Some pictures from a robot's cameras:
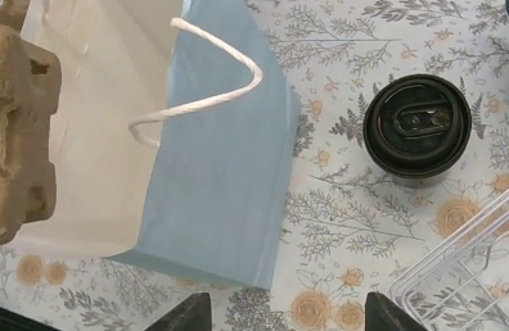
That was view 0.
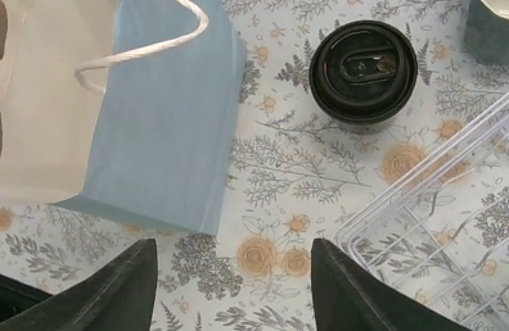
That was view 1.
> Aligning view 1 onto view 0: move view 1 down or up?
down
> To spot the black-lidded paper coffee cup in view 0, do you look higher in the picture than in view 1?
no
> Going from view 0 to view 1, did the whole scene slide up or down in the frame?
up
